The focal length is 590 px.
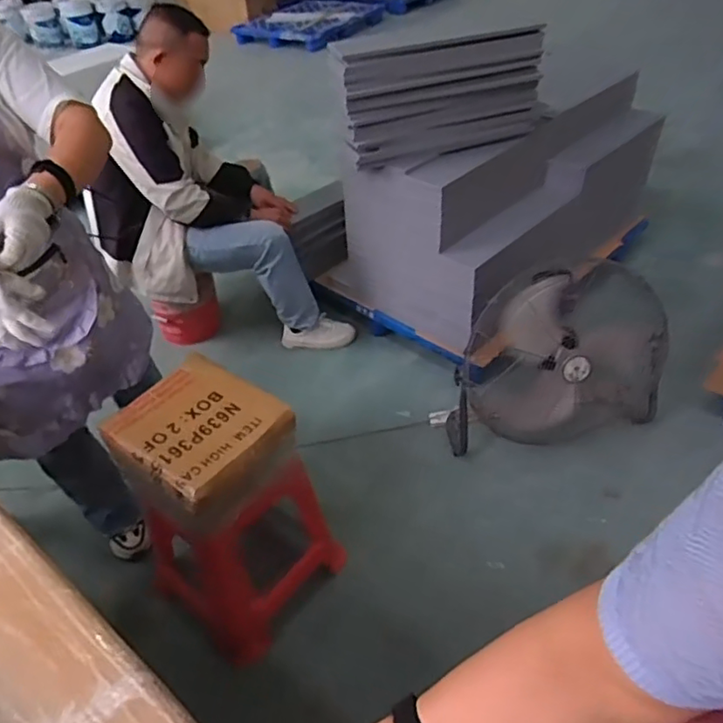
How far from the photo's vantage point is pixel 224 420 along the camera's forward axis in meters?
1.161

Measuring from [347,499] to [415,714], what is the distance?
3.935 feet

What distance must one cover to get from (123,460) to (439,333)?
3.795 feet

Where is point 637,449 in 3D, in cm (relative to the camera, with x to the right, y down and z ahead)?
(84.0, 26.7, 181.6)

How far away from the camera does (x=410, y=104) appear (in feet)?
5.517

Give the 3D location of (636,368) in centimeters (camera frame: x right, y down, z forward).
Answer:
(80.2, 2.2, 174.6)

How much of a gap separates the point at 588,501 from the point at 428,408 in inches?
22.74

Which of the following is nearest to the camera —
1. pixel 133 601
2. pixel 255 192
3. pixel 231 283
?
pixel 133 601

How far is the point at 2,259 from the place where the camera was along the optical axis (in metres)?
0.855

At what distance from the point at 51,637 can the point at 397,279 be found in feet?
5.288

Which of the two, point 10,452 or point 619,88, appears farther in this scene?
point 619,88

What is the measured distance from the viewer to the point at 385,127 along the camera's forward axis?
66.80 inches

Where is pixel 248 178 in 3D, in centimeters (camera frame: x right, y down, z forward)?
(-43.1, -69.6, 226.6)

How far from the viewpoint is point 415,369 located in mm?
2155

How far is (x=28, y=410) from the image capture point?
1.228 meters

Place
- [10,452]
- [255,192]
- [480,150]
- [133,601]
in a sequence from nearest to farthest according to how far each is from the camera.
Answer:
[10,452] → [133,601] → [480,150] → [255,192]

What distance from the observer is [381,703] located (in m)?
1.144

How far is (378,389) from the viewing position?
82.44 inches

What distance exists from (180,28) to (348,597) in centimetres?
172.7

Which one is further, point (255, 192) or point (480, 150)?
point (255, 192)

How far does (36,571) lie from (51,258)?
0.656 metres

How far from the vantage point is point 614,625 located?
32.1 cm

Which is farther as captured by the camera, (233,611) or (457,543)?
(457,543)
